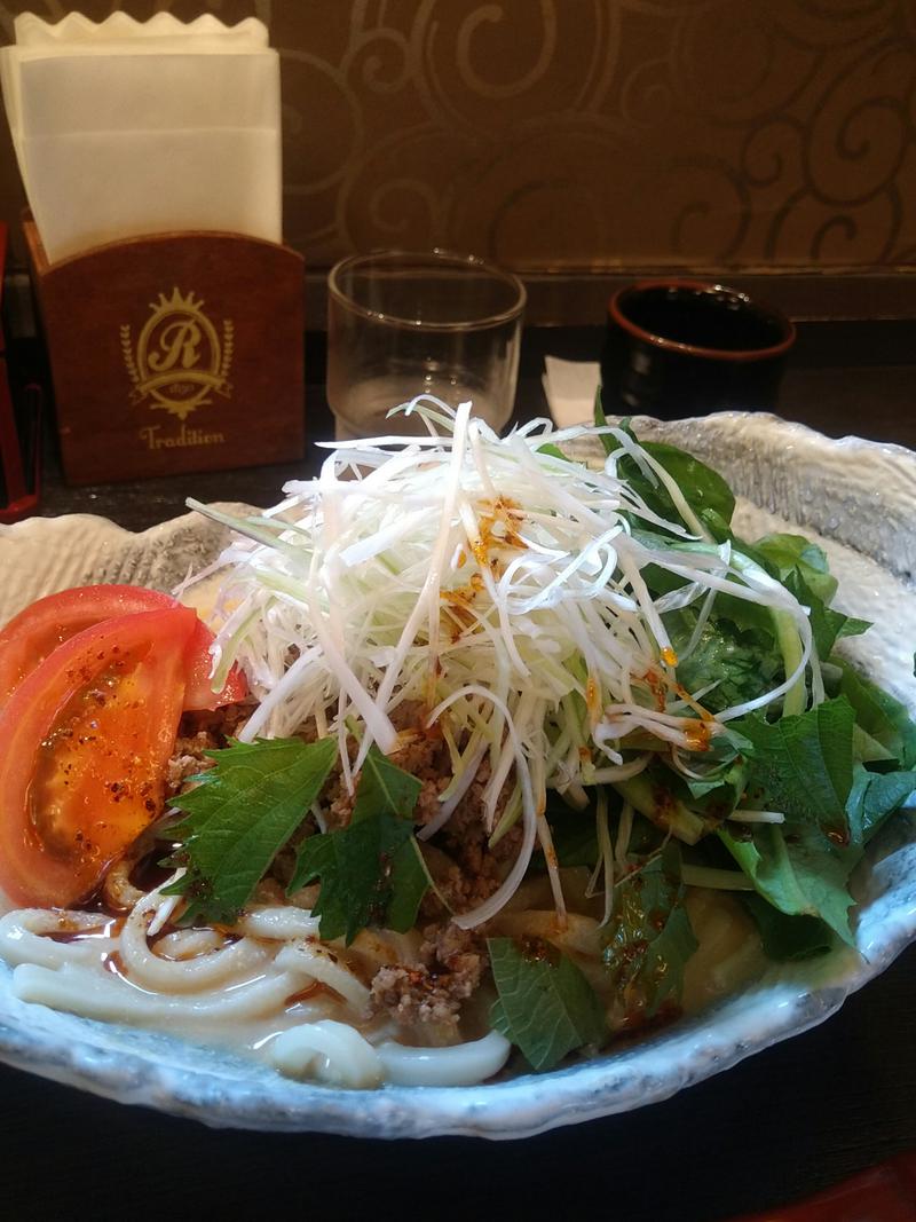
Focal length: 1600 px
For the shredded white leek versus the wooden napkin holder, the deeper object is the wooden napkin holder.
Between the clear drinking glass and the point at 447,235, the greater distance from the camera belongs to the point at 447,235.
Between the point at 102,179 and the clear drinking glass at pixel 420,339, the distance is 12 cm.
A straight line from the shredded white leek at pixel 483,617 to the wooden napkin holder at pixel 172,353 would be 22 cm long.
The distance from the point at 447,235 to the point at 341,94 is 8 cm.
The camera sees the point at 46,888 at a depth of 38 cm.
Comparing how far the point at 102,179 and the point at 341,94 are from the camera, the nearer is the point at 102,179.
